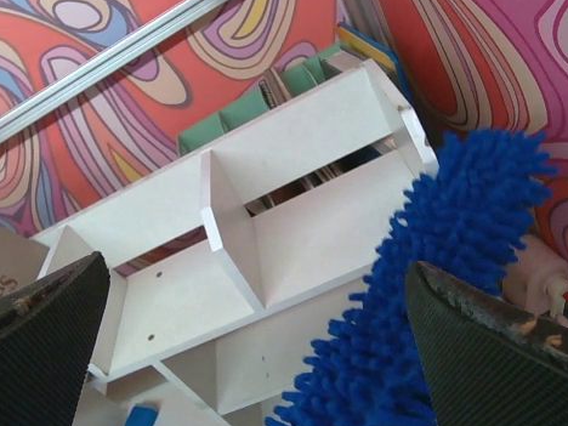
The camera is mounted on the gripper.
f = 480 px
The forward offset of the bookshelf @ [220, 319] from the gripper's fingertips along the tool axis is 0.14 m.
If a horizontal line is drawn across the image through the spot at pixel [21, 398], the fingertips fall above it.
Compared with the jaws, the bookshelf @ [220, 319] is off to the left.
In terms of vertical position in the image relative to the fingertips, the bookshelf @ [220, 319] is further down.
